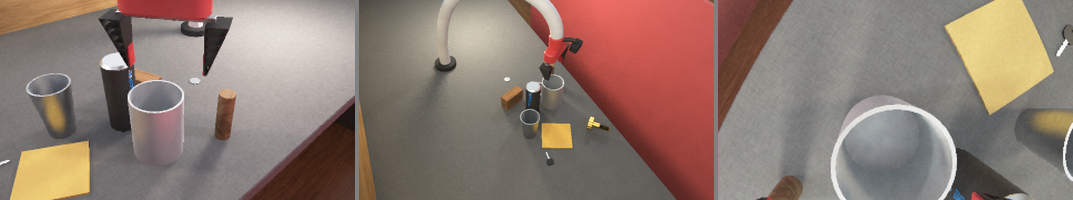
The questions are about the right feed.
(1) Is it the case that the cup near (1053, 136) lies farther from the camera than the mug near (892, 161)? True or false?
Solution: false
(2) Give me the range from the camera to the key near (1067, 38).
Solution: 29.4cm
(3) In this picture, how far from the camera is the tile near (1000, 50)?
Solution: 28.0cm
